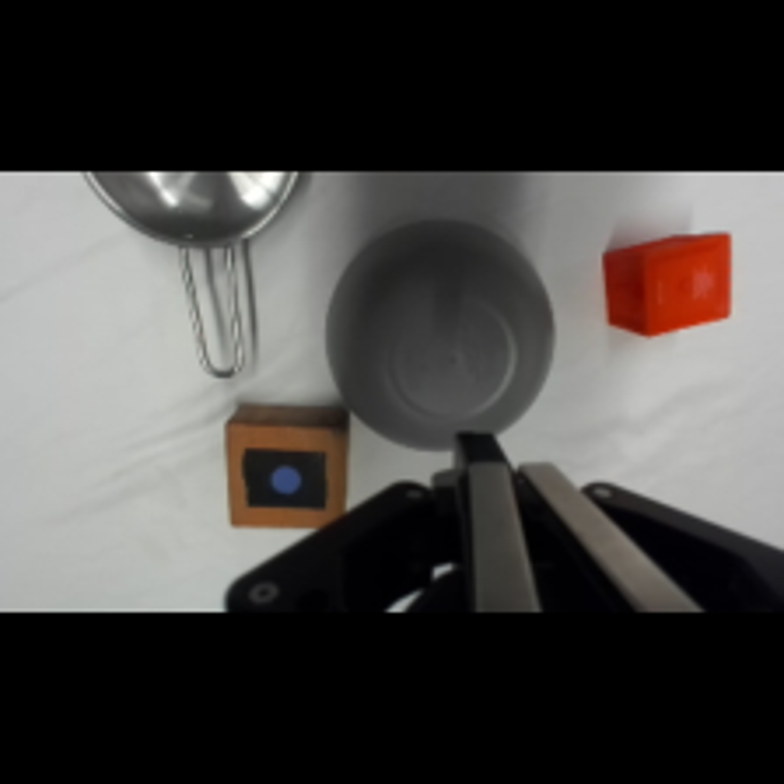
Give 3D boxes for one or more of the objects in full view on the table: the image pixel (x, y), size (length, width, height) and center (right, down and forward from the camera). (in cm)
gray bowl: [439, 330], [15.4, 15.0, 6.5], [3.2, -4.2, 30.7] cm
red block: [670, 285], [6.3, 6.0, 5.3], [19.6, -8.0, 31.1] cm

